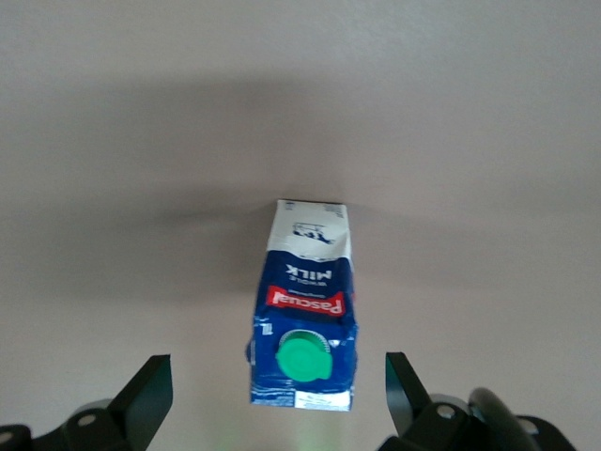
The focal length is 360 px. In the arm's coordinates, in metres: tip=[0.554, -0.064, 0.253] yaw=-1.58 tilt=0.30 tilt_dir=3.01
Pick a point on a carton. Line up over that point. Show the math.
Carton: at (306, 310)
Going straight down, the gripper lands at: (298, 186)
Gap right in the image ≈ 0.011 m
Gap up in the image ≈ -0.032 m
Image right, in the arm's axes = (cos(yaw), sin(yaw)) = (cos(-1.58), sin(-1.58)) = (-0.009, -1.000)
Image up, in the arm's axes = (-sin(yaw), cos(yaw)) = (1.000, -0.009)
Move = gap right · image right + gap up · image up = 0.011 · (-0.009, -1.000) + (-0.032) · (1.000, -0.009) = (-0.032, -0.011) m
New position = tip + move = (0.554, -0.064) + (-0.032, -0.011) = (0.522, -0.075) m
Length of the move = √((-0.032)² + (-0.011)²) = 0.034 m
Lined up already (within 0.02 m)? 0.034 ≥ 0.02, so no
